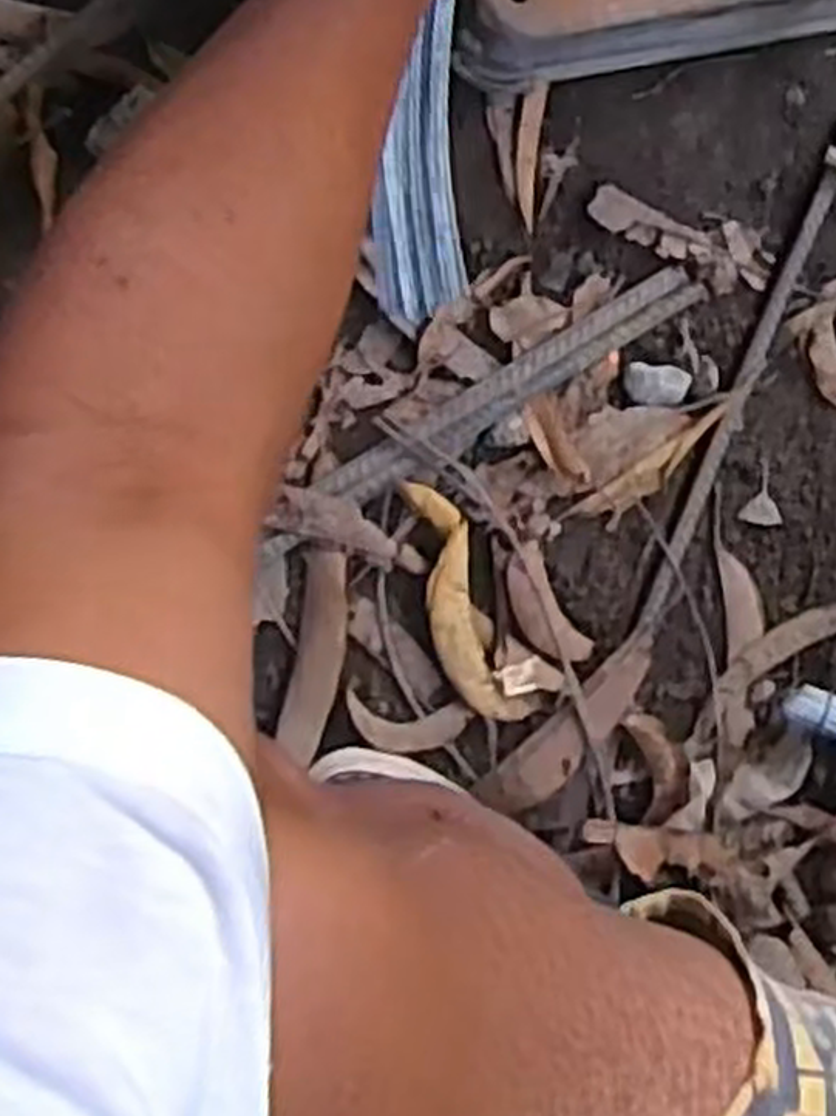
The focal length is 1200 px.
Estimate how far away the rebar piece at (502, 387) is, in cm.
62.6
